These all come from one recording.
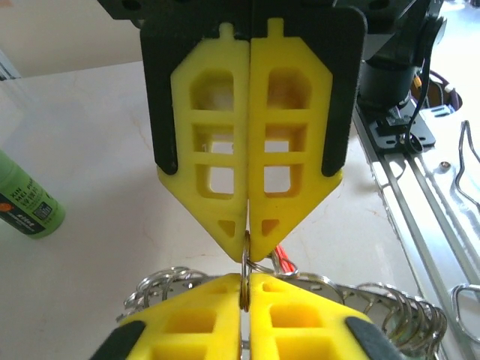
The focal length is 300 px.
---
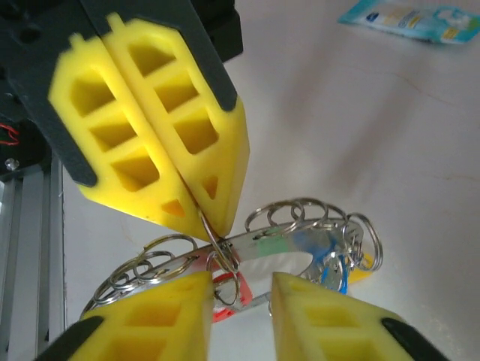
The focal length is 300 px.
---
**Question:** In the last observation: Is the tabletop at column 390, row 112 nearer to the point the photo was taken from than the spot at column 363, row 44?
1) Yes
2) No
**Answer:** 1

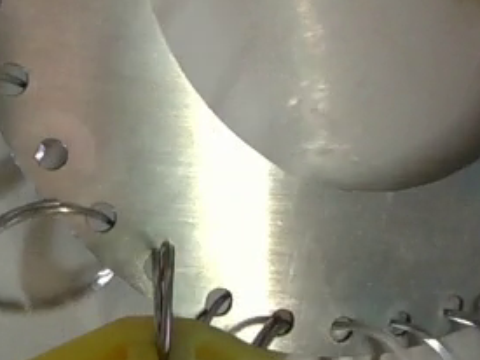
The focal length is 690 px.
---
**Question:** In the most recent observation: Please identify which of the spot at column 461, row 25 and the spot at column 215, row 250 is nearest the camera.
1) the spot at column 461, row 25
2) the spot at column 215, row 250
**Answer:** 2

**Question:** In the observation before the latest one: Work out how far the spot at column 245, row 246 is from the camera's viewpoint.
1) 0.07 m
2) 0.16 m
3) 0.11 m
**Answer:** 3

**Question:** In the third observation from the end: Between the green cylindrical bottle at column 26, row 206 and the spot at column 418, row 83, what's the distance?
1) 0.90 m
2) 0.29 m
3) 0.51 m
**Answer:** 3

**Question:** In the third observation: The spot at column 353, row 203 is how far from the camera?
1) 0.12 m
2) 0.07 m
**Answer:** 1

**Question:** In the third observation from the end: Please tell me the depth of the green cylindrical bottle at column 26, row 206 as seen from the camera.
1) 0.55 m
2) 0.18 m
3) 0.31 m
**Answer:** 3

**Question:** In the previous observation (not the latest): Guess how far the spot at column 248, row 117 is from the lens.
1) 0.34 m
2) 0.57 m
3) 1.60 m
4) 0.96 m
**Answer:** 1

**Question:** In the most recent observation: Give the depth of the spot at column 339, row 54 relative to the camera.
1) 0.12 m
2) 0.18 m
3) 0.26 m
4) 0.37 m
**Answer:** 1

